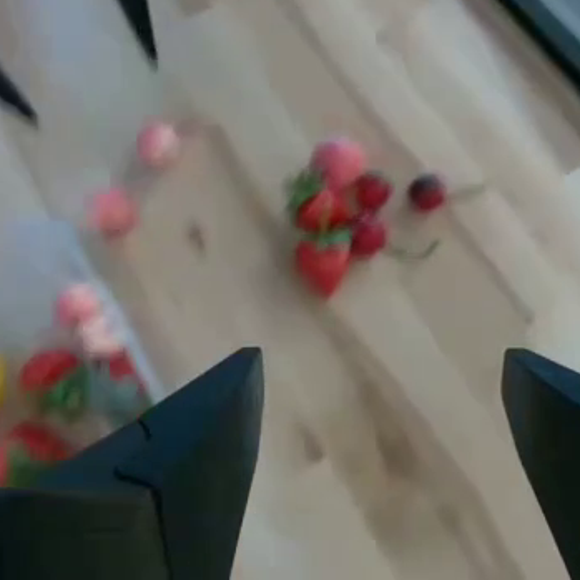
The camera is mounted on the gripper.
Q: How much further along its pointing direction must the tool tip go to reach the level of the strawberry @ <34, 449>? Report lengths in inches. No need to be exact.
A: roughly 5 in
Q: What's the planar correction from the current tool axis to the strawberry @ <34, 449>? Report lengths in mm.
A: left: 162 mm; down: 113 mm
